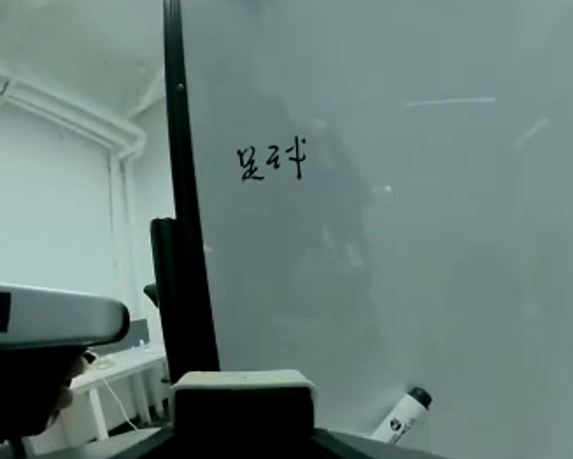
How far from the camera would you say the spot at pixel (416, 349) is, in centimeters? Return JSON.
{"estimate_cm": 14.2}

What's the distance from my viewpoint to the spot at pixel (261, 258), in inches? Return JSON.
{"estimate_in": 6.8}

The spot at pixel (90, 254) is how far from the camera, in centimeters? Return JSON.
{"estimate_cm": 209.1}

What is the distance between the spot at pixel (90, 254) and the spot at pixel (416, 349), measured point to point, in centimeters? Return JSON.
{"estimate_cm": 271.2}

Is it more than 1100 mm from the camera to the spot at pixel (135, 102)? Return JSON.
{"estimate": true}

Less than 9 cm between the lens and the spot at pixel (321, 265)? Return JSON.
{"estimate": false}

